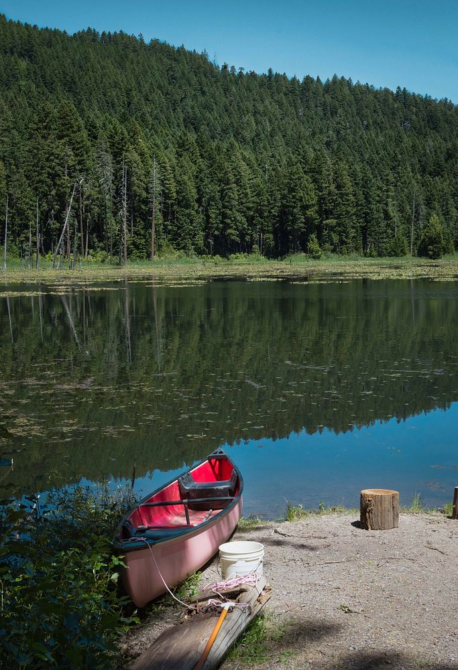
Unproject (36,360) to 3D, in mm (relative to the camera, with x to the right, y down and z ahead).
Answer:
(-5068, 662, 19562)

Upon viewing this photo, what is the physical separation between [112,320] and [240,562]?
22244 millimetres

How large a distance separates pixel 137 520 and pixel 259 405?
23.1 feet

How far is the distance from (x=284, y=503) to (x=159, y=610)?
3.11 m

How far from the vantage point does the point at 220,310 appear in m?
31.0

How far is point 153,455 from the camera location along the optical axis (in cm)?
1121

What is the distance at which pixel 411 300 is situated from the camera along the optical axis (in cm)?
3522

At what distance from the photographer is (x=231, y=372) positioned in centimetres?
1733

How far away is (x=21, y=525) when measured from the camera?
6.38 m

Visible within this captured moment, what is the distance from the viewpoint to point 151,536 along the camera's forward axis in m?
6.59

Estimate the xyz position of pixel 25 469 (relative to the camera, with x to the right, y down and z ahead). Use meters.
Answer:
(-2.85, 1.88, 10.38)

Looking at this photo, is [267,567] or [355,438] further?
[355,438]

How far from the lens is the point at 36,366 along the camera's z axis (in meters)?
18.5

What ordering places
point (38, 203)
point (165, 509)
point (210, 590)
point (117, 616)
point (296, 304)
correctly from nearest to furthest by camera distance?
point (117, 616)
point (210, 590)
point (165, 509)
point (296, 304)
point (38, 203)

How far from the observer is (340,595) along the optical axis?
6.57m

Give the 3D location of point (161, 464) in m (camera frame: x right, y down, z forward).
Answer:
(-0.99, 1.89, 10.84)

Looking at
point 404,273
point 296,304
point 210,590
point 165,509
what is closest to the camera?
point 210,590

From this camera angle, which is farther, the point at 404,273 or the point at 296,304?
the point at 404,273

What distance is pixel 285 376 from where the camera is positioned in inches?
655

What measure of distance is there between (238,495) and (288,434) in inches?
176

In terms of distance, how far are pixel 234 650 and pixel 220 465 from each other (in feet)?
12.5

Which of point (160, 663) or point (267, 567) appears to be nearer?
point (160, 663)

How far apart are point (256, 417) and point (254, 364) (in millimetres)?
5137
